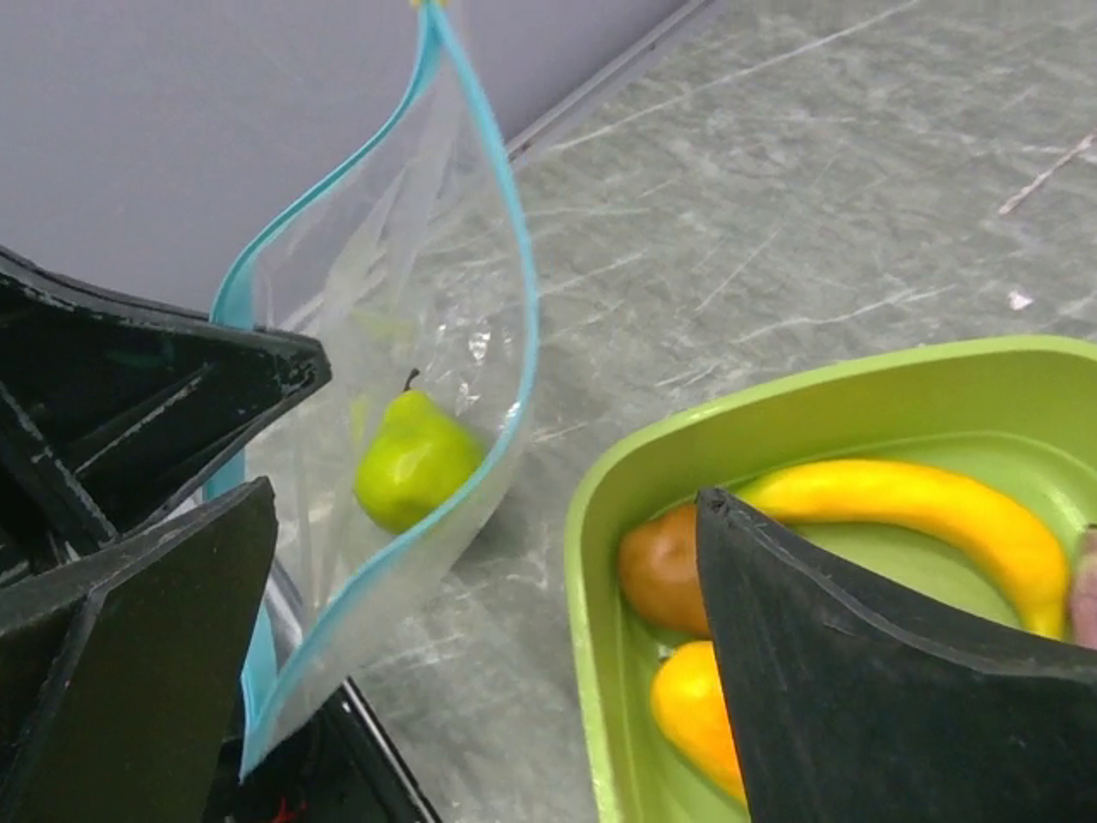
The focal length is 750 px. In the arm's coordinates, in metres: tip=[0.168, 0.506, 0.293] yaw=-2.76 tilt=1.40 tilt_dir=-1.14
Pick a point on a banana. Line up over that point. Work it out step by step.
Banana: pixel (911, 496)
Going straight down, the gripper lands at: (643, 697)
Offset right in the image: about 0.138 m
Offset up in the image: about 0.085 m
Image right, in the arm's axes = (cos(yaw), sin(yaw)) = (cos(-2.76), sin(-2.76)) = (-0.928, -0.372)
Image up, in the arm's axes = (-sin(yaw), cos(yaw)) = (0.372, -0.928)
Move = offset right * image right + offset up * image up = 0.138 * (-0.928, -0.372) + 0.085 * (0.372, -0.928) = (-0.096, -0.130) m
Target = tip + move = (0.168, 0.506) + (-0.096, -0.130) = (0.072, 0.376) m
Length of the move = sqrt((-0.096)^2 + (-0.130)^2) = 0.162 m
Lined up before moving (within 0.02 m)? 0.162 >= 0.02, so no
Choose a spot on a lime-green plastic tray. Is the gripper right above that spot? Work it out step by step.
Lime-green plastic tray: pixel (1037, 412)
Going straight down, the gripper lands at: (643, 697)
Offset right in the image: about 0.205 m
Offset up in the image: about 0.121 m
Image right, in the arm's axes = (cos(yaw), sin(yaw)) = (cos(-2.76), sin(-2.76)) = (-0.928, -0.372)
Image up, in the arm's axes = (-sin(yaw), cos(yaw)) = (0.372, -0.928)
Move = offset right * image right + offset up * image up = 0.205 * (-0.928, -0.372) + 0.121 * (0.372, -0.928) = (-0.145, -0.189) m
Target = tip + move = (0.168, 0.506) + (-0.145, -0.189) = (0.023, 0.317) m
Length of the move = sqrt((-0.145)^2 + (-0.189)^2) = 0.238 m
Lined up (within 0.02 m)? 0.238 >= 0.02, so no
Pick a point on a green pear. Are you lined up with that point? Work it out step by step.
Green pear: pixel (427, 453)
Going straight down, the gripper lands at: (643, 697)
Offset right in the image: about -0.093 m
Offset up in the image: about 0.113 m
Image right, in the arm's axes = (cos(yaw), sin(yaw)) = (cos(-2.76), sin(-2.76)) = (-0.928, -0.372)
Image up, in the arm's axes = (-sin(yaw), cos(yaw)) = (0.372, -0.928)
Move = offset right * image right + offset up * image up = -0.093 * (-0.928, -0.372) + 0.113 * (0.372, -0.928) = (0.128, -0.070) m
Target = tip + move = (0.168, 0.506) + (0.128, -0.070) = (0.296, 0.436) m
Length of the move = sqrt(0.128^2 + (-0.070)^2) = 0.146 m
Lined up (within 0.02 m)? 0.146 >= 0.02, so no
